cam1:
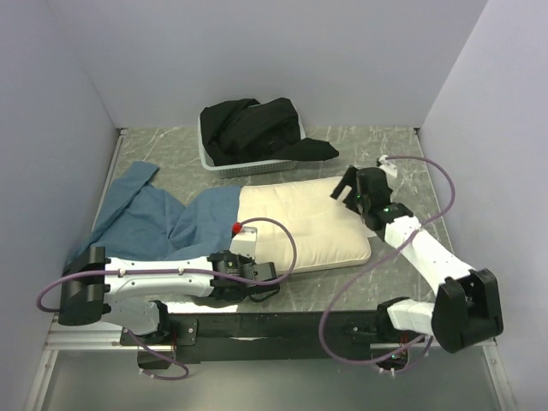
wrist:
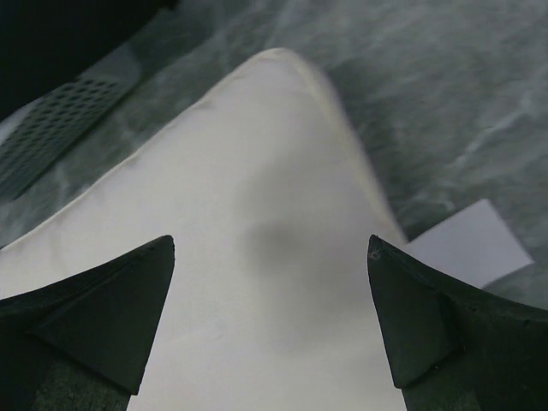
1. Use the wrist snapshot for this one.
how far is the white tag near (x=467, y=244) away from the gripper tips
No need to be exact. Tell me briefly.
About 16 cm.
